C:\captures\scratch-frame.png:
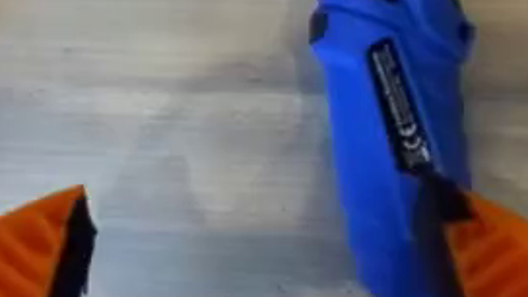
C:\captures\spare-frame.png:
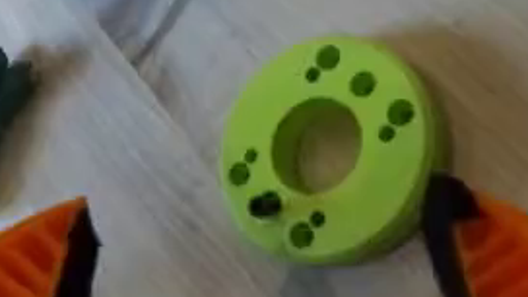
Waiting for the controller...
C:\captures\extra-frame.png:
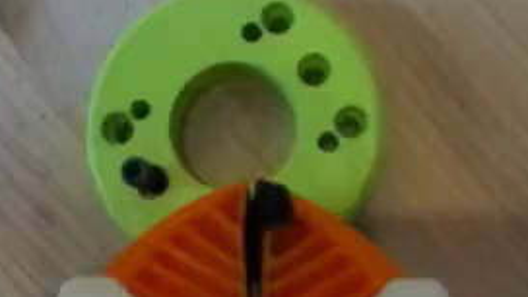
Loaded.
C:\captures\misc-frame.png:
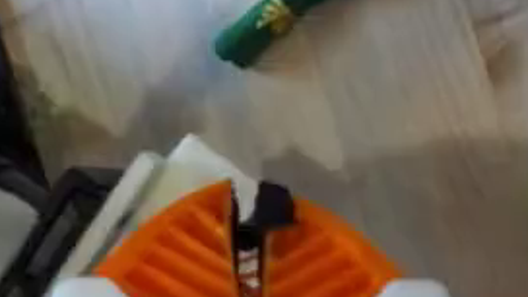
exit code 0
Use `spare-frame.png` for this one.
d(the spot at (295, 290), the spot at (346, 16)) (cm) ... 12.2
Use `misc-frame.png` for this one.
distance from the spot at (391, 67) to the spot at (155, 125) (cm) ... 15.3
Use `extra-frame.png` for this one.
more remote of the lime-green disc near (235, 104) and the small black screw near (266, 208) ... lime-green disc
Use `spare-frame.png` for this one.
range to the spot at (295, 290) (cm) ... 28.8
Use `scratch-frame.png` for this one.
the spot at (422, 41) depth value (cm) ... 25.0
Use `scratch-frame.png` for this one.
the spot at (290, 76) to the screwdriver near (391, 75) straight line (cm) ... 5.4
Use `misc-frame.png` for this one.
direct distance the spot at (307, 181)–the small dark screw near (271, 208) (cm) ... 25.8
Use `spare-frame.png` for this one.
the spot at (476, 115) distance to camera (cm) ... 27.6
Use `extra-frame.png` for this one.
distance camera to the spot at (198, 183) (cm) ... 21.8
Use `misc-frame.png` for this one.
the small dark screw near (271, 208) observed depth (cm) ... 18.3
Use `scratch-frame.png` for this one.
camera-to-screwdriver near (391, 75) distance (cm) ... 24.7
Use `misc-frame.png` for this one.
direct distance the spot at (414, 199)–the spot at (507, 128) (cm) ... 6.6
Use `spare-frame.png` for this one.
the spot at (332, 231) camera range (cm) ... 26.7
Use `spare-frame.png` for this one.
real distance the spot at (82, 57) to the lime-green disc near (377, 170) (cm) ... 19.9
